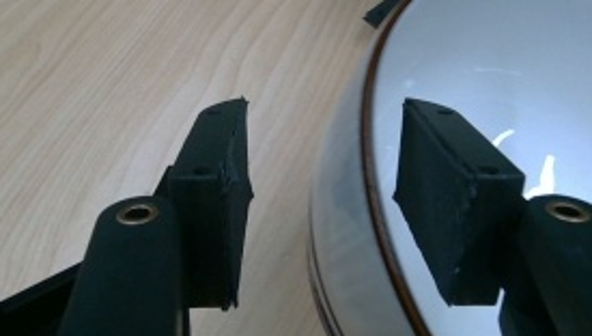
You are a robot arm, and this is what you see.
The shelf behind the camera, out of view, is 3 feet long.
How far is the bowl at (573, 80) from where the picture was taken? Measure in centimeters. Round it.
17
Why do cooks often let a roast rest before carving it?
Resting helps the meat keep its juices when it is cut.
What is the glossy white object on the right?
It is a dish that looks like a bowl.
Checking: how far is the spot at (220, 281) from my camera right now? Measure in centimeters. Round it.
9
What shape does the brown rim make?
It makes a smooth curve, like part of a circle.
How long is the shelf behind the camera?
The shelf is 3 feet long.
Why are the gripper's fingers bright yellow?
They aren't yellow; they're black.
